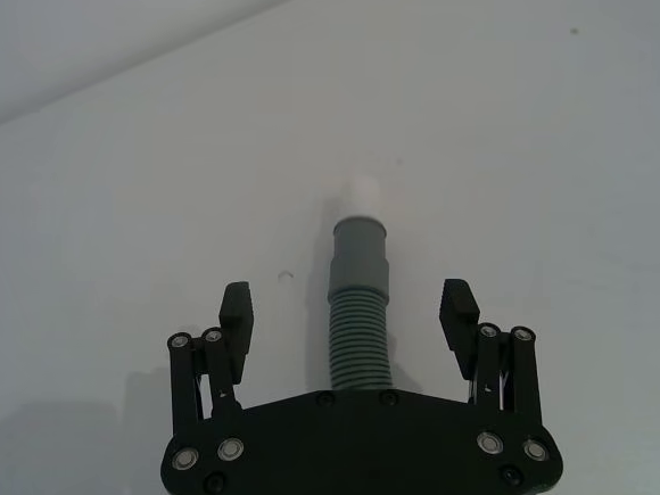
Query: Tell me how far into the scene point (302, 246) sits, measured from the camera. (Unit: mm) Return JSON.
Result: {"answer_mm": 267}
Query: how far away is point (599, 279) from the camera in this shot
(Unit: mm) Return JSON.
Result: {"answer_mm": 231}
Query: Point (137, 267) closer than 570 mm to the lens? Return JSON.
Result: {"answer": true}
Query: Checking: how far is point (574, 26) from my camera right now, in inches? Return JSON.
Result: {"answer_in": 12.7}
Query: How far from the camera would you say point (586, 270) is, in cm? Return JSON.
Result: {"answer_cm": 23.4}
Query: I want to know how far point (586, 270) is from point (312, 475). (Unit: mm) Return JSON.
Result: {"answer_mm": 198}
